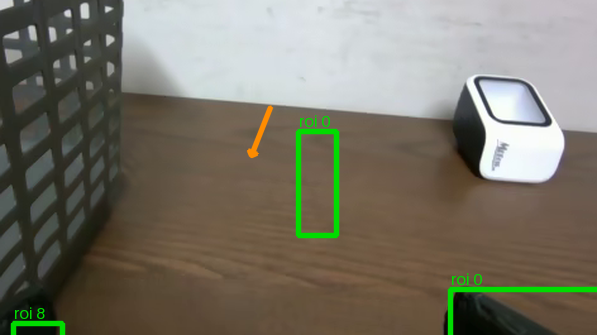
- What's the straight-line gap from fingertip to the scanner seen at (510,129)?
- Around 446 mm to the scanner seen at (510,129).
